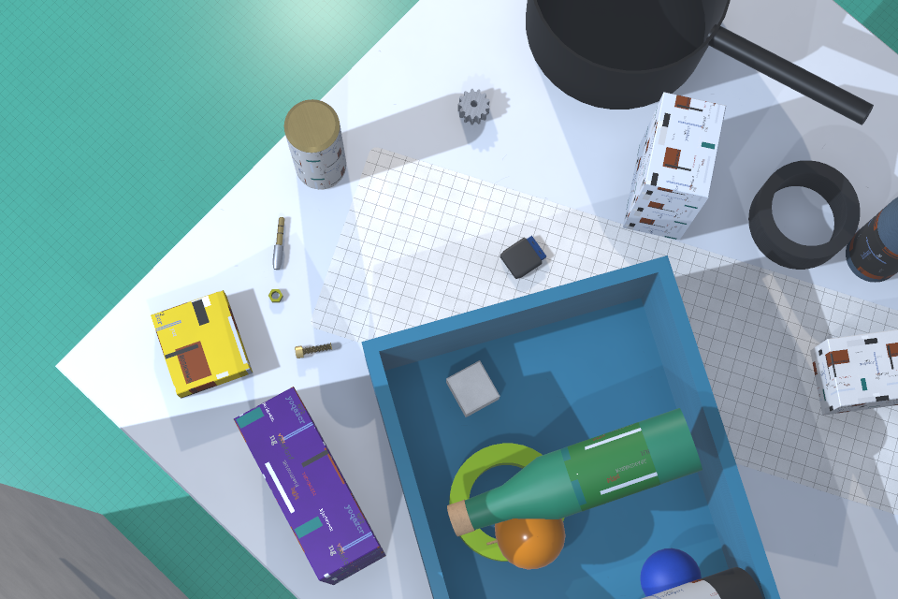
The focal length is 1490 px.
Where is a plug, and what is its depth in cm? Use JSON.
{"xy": [523, 256], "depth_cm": 151.6}
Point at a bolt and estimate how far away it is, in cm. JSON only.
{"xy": [311, 349], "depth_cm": 149.3}
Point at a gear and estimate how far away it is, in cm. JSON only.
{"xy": [473, 107], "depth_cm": 153.8}
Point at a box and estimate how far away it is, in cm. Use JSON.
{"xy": [674, 166], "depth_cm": 138.0}
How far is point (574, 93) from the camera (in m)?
1.547
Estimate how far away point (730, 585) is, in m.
1.334
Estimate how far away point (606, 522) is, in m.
1.469
